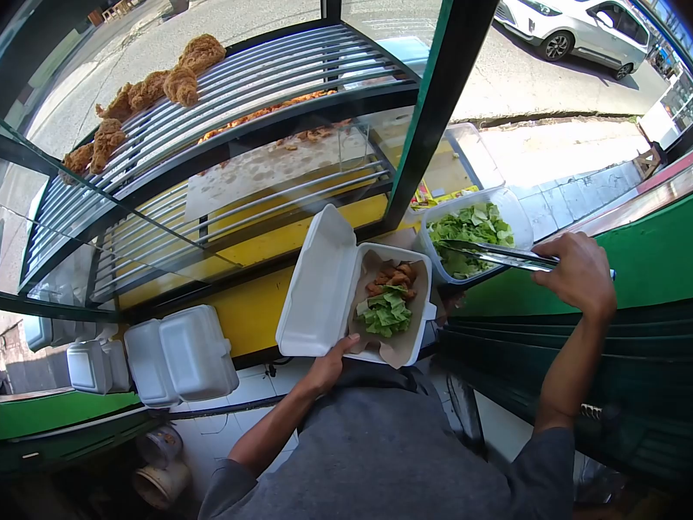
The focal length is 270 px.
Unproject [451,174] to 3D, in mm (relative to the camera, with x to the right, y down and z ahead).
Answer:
(249, -201, 574)

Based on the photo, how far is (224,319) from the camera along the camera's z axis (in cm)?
50.0

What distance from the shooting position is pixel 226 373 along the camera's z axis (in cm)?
43.7

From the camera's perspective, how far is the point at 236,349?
1.576 ft

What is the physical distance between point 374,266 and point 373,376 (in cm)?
20.2

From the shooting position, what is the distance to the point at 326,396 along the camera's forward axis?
1.338 ft

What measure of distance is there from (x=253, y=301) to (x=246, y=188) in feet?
0.747

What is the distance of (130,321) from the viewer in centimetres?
45.1

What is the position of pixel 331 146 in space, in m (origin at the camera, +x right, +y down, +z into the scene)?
(-0.028, -0.208, 0.460)

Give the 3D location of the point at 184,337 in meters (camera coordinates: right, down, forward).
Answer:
(-0.293, 0.141, 0.405)

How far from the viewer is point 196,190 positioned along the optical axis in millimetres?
450

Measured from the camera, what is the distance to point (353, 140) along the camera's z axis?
0.459 metres

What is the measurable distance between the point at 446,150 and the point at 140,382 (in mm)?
884

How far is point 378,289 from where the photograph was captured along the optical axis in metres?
0.433

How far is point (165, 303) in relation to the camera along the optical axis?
0.457m
